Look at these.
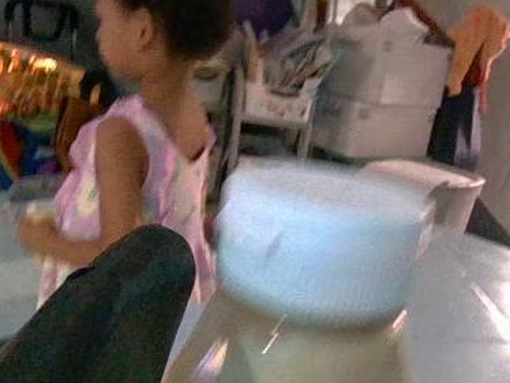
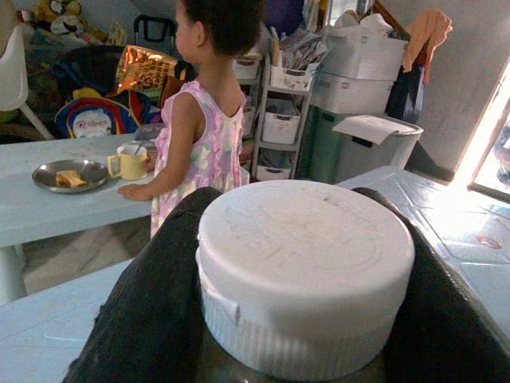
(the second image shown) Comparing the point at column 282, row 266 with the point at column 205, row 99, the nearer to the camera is the point at column 282, row 266.
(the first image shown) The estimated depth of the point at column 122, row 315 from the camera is 7.4 centimetres.
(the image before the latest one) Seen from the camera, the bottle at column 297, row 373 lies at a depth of 8.8 centimetres.
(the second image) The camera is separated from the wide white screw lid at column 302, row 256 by 6.1 centimetres.
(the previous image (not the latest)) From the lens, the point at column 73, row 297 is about 7.4 centimetres away.
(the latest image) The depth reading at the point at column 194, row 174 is 78.3 centimetres.
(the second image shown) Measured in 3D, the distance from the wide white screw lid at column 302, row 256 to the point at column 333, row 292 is 0.9 centimetres.
